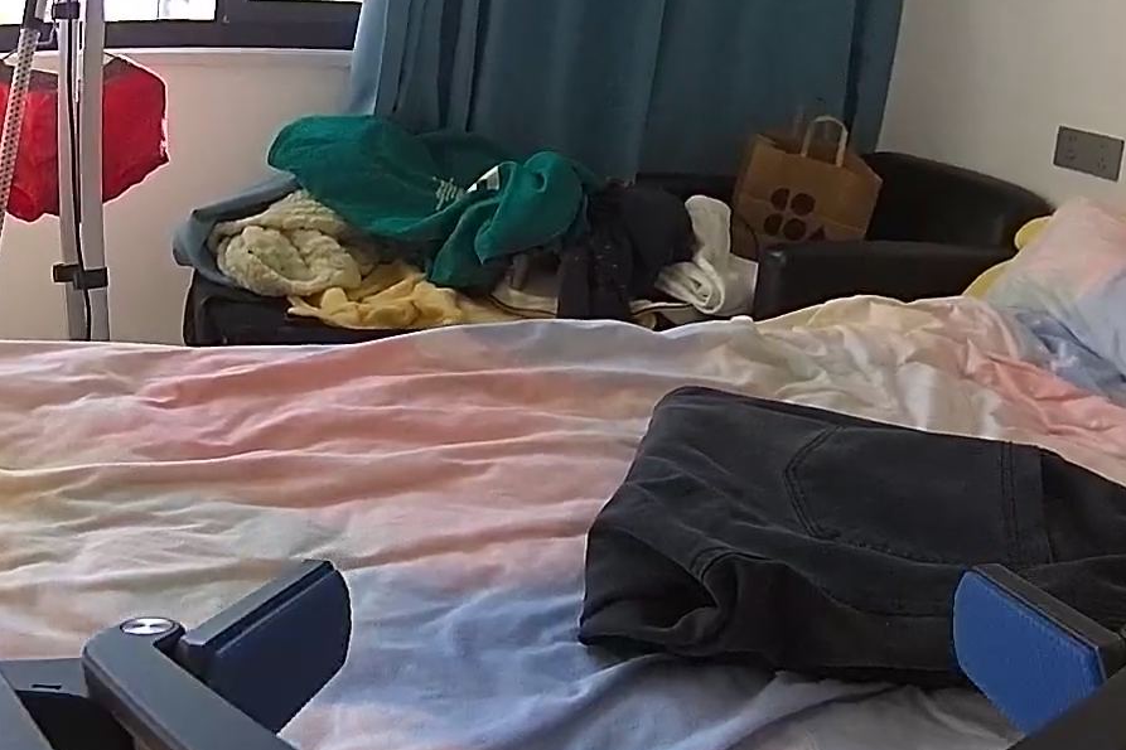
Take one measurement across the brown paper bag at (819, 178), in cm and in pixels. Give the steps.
True size ≈ 30.4 cm
Endpoints: (737, 184), (876, 175)
Apparent size = √((876 − 737)² + (184 − 175)²) = 139 px
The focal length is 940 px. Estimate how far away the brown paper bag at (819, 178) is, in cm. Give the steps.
Depth = focal length × true size ÷ apparent size = 940 × 30.4 ÷ 139 = 205.6 cm
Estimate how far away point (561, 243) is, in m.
1.602
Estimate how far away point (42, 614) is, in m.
0.420
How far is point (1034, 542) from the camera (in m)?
0.530
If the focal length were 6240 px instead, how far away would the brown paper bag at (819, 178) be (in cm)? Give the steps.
Depth = focal length × true size ÷ apparent size = 6240 × 30.4 ÷ 139 = 1364.7 cm
